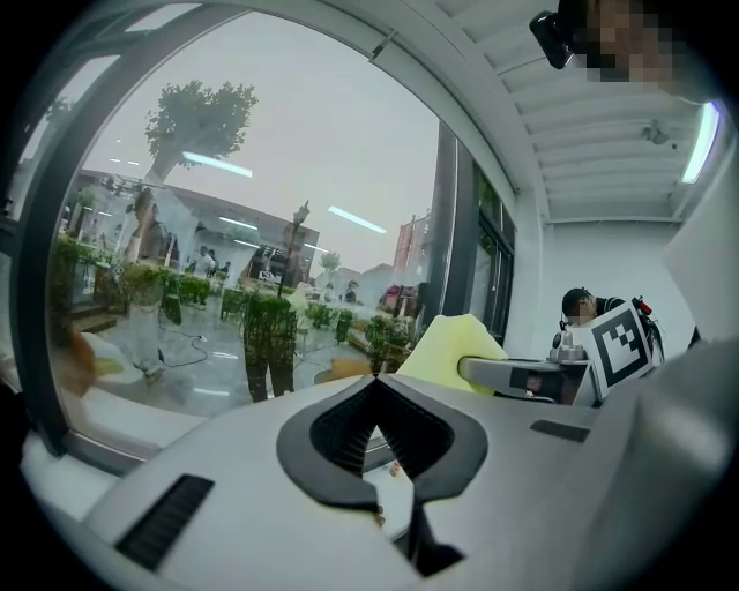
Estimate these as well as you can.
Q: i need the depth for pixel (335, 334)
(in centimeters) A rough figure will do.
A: 74
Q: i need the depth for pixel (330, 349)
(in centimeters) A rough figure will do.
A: 73
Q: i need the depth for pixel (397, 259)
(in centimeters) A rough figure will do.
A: 92
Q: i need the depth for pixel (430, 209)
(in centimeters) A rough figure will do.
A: 102
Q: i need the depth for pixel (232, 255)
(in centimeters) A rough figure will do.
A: 51
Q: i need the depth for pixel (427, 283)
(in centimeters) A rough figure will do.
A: 96
